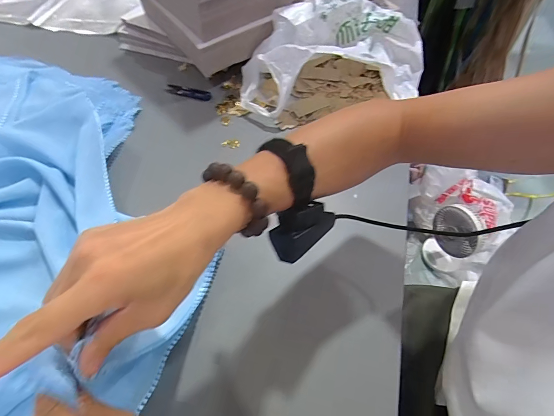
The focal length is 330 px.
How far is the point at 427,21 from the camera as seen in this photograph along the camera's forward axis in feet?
3.654

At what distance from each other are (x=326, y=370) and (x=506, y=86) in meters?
0.342

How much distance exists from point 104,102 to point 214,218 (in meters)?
0.493

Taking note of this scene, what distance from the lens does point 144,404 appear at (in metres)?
0.362

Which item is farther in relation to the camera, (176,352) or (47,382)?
(176,352)

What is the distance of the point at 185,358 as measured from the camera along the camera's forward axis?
0.391 meters

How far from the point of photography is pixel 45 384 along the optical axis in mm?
209

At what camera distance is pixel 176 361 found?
39.0 centimetres

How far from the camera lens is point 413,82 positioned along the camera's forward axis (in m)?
0.597

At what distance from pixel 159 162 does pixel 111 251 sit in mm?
470

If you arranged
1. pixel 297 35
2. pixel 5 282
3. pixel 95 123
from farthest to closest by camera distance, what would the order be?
pixel 297 35 → pixel 95 123 → pixel 5 282

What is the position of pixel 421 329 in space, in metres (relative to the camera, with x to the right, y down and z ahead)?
(0.217, 0.183, 0.503)

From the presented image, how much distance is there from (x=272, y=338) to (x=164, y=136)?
0.406m

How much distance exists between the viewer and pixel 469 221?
979mm

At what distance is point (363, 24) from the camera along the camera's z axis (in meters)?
0.561

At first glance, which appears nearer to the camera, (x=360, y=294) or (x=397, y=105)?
(x=397, y=105)

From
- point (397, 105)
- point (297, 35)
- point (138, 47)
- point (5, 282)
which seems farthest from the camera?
point (138, 47)

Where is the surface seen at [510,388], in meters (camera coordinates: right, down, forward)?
(0.196, 0.152, 0.283)

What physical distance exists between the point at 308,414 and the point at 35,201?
1.535 feet

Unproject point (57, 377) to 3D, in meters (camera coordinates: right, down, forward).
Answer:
(-0.145, 0.112, 0.216)

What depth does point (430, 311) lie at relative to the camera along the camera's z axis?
0.530 m

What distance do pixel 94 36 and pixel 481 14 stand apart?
3.682 feet

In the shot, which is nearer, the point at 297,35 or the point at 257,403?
the point at 257,403
